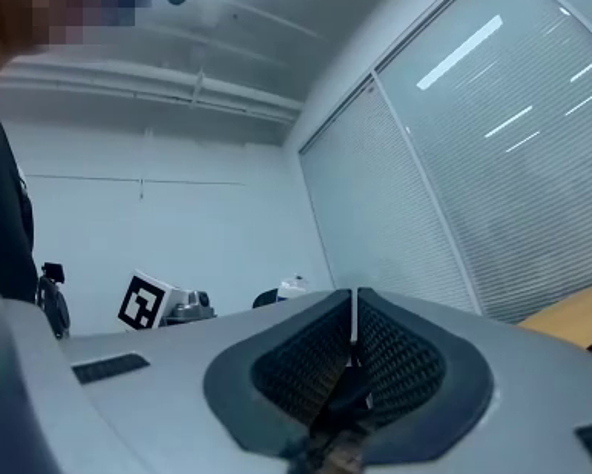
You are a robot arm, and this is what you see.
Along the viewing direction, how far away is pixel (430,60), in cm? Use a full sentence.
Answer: In this image, the depth of pixel (430,60) is roughly 89.4 centimetres.
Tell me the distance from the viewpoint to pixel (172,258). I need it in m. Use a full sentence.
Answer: From where the picture was taken, pixel (172,258) is about 1.687 metres away.
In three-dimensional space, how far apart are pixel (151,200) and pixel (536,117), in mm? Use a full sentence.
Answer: The distance separating pixel (151,200) and pixel (536,117) is roughly 2426 millimetres.
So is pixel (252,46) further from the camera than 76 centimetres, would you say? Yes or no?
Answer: yes
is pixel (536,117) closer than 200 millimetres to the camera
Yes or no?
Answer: no
